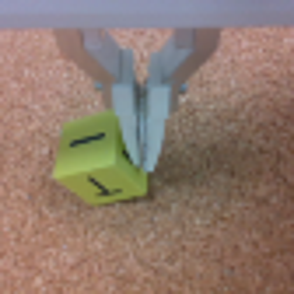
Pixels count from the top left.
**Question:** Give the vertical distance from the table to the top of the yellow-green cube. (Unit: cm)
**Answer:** It reaches 4.0cm.

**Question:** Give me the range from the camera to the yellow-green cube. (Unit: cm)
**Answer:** Its depth is about 18.7cm.

